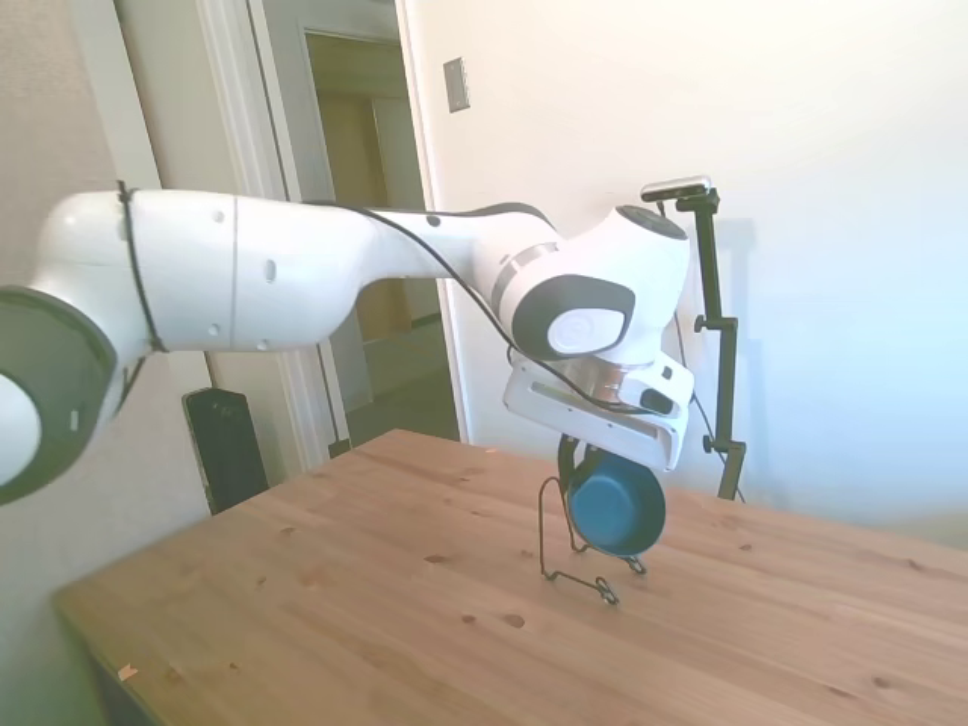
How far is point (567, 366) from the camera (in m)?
0.59
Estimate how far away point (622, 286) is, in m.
0.49
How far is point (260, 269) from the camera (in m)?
0.38
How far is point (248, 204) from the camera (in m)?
0.39
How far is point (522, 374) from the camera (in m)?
0.64
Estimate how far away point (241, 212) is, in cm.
38.4
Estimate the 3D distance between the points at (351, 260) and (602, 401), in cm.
29.2
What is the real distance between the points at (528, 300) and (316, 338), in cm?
16.7
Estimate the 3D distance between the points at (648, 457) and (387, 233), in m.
0.35
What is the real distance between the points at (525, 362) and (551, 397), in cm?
4.7
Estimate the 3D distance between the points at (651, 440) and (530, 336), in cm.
20.4
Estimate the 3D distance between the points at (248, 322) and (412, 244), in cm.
18.6
